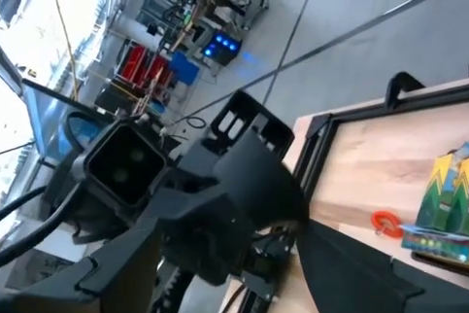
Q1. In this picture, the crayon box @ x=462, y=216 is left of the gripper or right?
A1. right

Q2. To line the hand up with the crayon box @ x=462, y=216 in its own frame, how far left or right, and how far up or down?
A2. right by 0.287 m, down by 0.110 m

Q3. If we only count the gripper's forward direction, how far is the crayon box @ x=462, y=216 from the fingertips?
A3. 0.219 m

